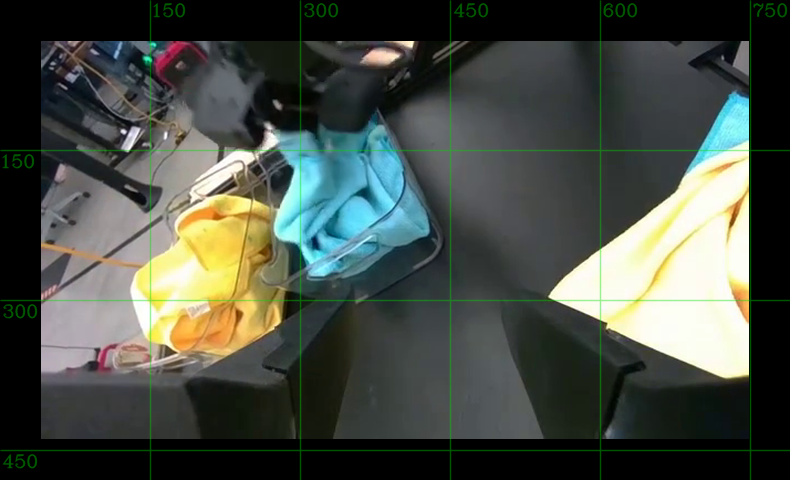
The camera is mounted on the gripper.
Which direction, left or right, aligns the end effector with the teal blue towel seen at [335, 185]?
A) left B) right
A)
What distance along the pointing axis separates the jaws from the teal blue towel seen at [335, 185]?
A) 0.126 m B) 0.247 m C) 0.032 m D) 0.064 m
B)
